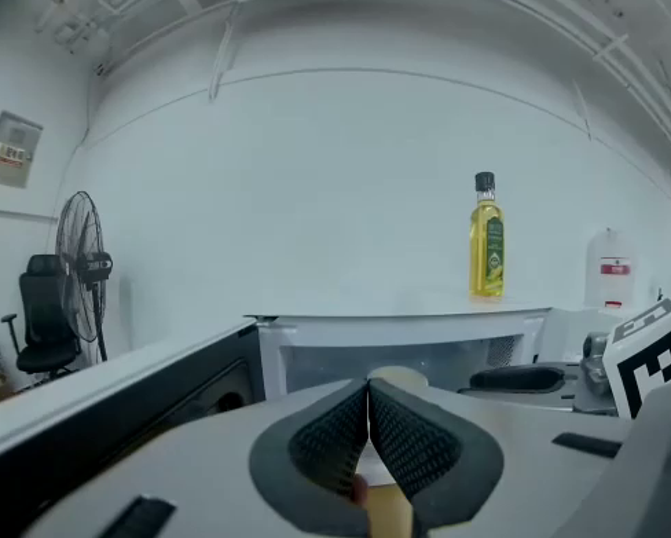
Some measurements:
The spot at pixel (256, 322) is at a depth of 17.0 centimetres.
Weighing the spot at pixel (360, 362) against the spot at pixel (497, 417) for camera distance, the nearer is the spot at pixel (497, 417).
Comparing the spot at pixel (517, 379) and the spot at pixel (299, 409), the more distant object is the spot at pixel (517, 379).
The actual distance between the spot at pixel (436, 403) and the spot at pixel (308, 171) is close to 52.4 centimetres.
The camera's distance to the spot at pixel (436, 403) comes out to 6.9 centimetres.
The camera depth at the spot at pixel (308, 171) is 48.8 centimetres.
